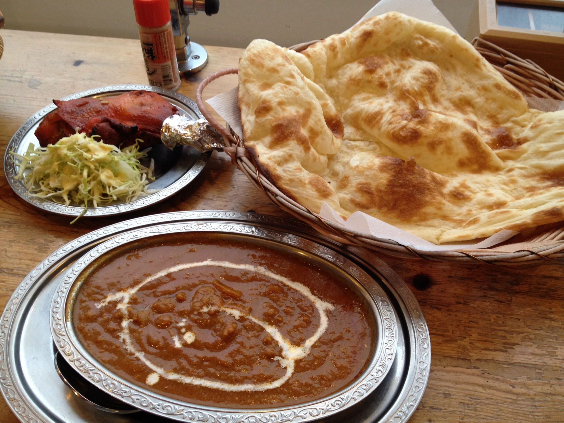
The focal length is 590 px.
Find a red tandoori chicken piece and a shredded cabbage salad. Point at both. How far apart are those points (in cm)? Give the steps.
Red tandoori chicken piece: pixel (108, 119), depth ≈ 51.4 cm
Shredded cabbage salad: pixel (84, 172), depth ≈ 47.7 cm
Gap in the image plane ≈ 4.9 cm
Depth gap = 51.4 - 47.7 = 3.7 cm
Distance = sqrt(gap in the image plane^2 + depth gap^2) = sqrt(4.9^2 + 3.7^2) = 6.1 cm
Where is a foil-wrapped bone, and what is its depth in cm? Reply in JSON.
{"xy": [191, 134], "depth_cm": 50.0}
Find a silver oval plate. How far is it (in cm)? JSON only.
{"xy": [165, 159], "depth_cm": 52.9}
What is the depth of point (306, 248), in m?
0.433
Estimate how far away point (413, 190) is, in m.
0.456
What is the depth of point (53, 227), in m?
0.469
